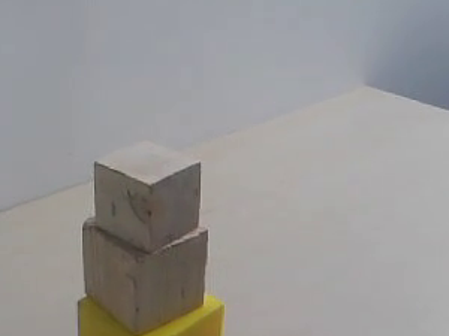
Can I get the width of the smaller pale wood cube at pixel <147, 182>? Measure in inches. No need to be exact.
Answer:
2 in
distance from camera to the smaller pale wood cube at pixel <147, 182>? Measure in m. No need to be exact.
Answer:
0.35 m
